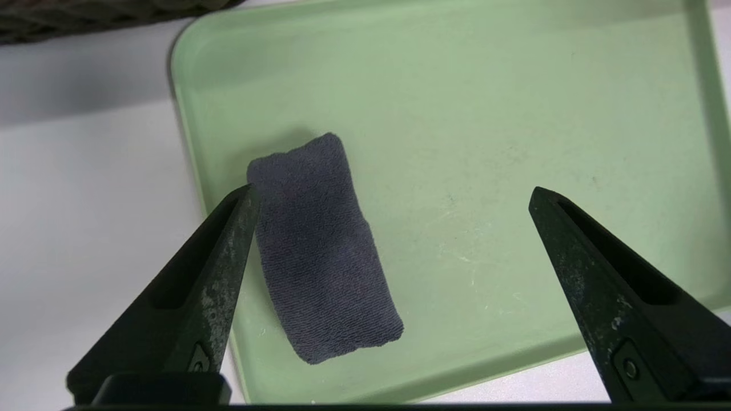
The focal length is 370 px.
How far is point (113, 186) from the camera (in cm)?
22.8
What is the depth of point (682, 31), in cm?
28.5
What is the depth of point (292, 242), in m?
0.19
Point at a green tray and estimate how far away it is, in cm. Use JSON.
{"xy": [488, 99], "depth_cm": 26.1}
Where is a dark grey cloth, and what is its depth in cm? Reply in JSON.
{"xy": [321, 264], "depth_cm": 19.8}
